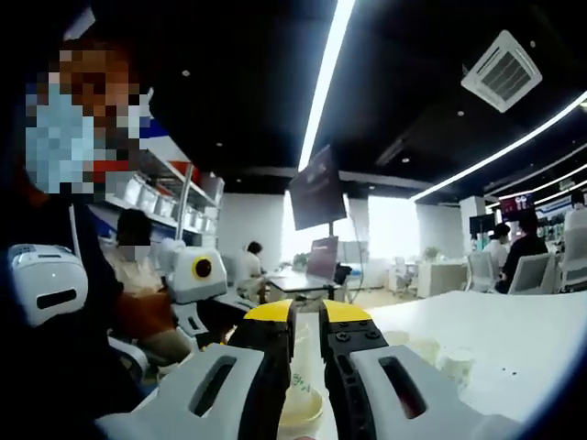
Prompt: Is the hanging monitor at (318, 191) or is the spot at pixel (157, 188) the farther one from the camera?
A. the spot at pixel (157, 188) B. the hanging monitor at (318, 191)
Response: A.

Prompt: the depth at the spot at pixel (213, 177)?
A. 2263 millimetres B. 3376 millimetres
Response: B.

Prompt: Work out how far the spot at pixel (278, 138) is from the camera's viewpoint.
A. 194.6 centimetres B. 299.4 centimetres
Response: B.

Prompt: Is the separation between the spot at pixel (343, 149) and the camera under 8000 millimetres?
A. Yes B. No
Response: A.

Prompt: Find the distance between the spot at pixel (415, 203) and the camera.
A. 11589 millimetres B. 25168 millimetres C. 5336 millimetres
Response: C.

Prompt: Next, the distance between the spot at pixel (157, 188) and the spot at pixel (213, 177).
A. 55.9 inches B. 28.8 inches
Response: A.

